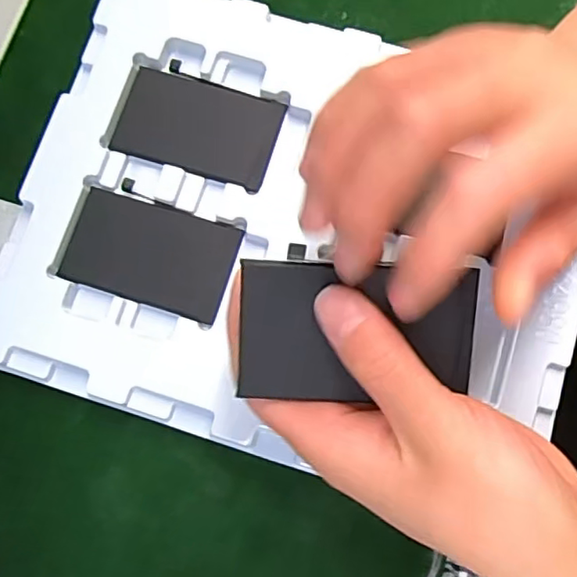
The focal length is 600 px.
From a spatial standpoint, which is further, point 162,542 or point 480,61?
point 162,542

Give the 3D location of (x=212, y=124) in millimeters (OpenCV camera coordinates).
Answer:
(-39, -84, 308)

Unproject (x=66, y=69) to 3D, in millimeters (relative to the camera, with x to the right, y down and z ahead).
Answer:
(-125, -123, 336)

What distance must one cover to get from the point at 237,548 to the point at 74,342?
0.401 ft

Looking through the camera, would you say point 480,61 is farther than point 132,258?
No

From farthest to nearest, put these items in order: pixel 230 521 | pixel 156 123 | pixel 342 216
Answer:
pixel 156 123 → pixel 230 521 → pixel 342 216

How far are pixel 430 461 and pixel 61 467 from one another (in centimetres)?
19.5

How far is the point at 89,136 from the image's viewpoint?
0.305 meters

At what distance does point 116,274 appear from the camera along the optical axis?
0.295 metres

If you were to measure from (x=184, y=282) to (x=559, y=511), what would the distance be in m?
0.188

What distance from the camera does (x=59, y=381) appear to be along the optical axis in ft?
0.942

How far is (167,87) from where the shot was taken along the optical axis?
31.2 centimetres

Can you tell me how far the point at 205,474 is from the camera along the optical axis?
28.6 centimetres

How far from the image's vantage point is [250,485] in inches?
11.10

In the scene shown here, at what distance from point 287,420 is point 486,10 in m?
0.262

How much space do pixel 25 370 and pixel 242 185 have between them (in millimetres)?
138

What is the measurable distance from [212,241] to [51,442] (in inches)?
5.03

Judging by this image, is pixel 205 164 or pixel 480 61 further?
pixel 205 164

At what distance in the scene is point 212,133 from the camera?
30.7 cm

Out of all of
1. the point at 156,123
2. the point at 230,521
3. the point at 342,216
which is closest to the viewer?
the point at 342,216

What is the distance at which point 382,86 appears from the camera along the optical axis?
168 mm

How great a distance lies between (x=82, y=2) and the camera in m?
0.338

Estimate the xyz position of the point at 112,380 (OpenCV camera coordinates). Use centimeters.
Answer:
(-8.3, 4.3, 28.0)
